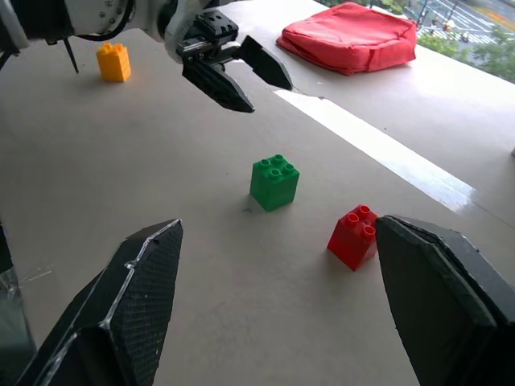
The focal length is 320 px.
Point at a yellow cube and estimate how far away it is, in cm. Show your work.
Pixel: (114, 62)
Edges: (98, 63), (129, 61)
Span in the image = √((129 - 98)² + (63 - 61)²) = 31 px
Real span ≈ 4.0 cm
Depth = focal length × real span / span in the image = 320 × 4.0 / 31 = 41.3 cm
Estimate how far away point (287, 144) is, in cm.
36.4
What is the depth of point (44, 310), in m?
0.207
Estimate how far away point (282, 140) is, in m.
0.368
